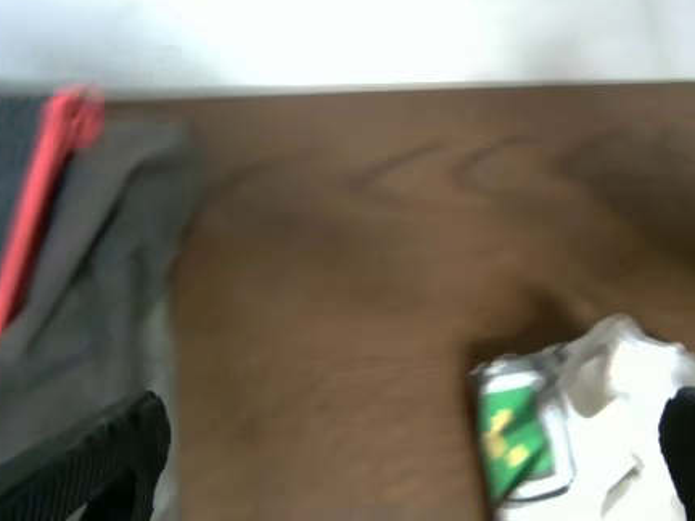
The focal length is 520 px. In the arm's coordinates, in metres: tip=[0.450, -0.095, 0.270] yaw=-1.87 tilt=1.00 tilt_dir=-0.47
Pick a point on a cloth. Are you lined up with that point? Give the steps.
Cloth: pixel (65, 365)
Going straight down, the gripper lands at: (298, 497)
Gap right in the image ≈ -0.126 m
Gap up in the image ≈ 0.051 m
Image right, in the arm's axes = (cos(yaw), sin(yaw)) = (cos(-1.87), sin(-1.87)) = (-0.295, -0.956)
Image up, in the arm's axes = (-sin(yaw), cos(yaw)) = (0.956, -0.295)
Move = gap right × image right + gap up × image up = -0.126 × (-0.295, -0.956) + 0.051 × (0.956, -0.295) = (0.086, 0.105) m
Target = tip + move = (0.450, -0.095) + (0.086, 0.105) = (0.536, 0.010) m
Distance to move = √(0.086² + 0.105²) = 0.136 m
Lined up (within 0.02 m)? 0.136 ≥ 0.02, so no
